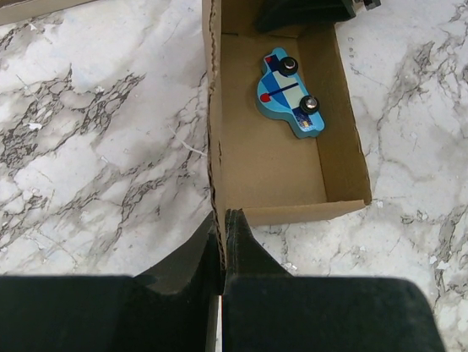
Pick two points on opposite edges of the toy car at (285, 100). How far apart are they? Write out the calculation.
Physical span ≈ 7.5 cm
Endpoints: (263, 59), (305, 136)
Apparent span = √((305 − 263)² + (136 − 59)²) = 88 px
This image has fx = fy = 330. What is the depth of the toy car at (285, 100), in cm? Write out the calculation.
Distance = focal length × physical span ÷ apparent span = 330 × 7.5 ÷ 88 = 28.1 cm
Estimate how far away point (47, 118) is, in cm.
25.2
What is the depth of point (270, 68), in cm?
27.7
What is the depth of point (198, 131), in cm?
27.4
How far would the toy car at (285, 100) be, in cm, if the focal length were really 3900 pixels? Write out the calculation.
Distance = focal length × physical span ÷ apparent span = 3900 × 7.5 ÷ 88 = 332.4 cm
